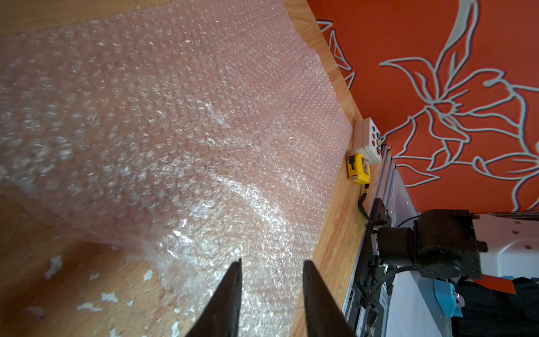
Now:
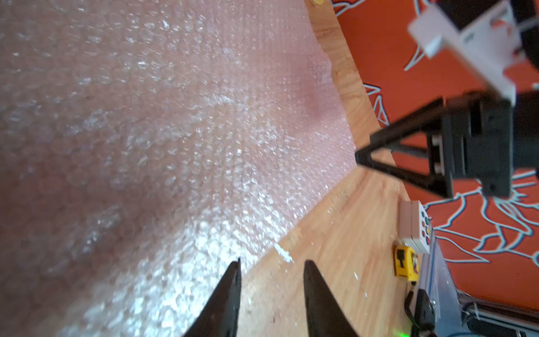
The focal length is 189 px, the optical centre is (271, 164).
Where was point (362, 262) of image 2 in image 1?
[310, 155]
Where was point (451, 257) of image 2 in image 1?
[410, 183]
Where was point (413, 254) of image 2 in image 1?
[363, 159]
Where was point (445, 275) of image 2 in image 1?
[405, 197]
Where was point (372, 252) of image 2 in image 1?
[323, 152]
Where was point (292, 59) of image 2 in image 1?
out of view
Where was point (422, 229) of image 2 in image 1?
[372, 139]
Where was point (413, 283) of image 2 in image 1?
[366, 186]
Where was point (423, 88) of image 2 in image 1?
[369, 14]
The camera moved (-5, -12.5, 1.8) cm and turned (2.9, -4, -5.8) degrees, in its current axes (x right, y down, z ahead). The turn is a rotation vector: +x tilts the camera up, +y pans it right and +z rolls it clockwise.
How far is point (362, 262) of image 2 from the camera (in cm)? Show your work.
In image 1: (310, 155)
Lens distortion: small, but non-square pixels can throw off triangulation
Estimated depth: about 27.7 cm
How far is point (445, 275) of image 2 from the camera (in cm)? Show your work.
In image 1: (405, 197)
Lens distortion: small, but non-square pixels can throw off triangulation
Estimated depth: about 52.8 cm
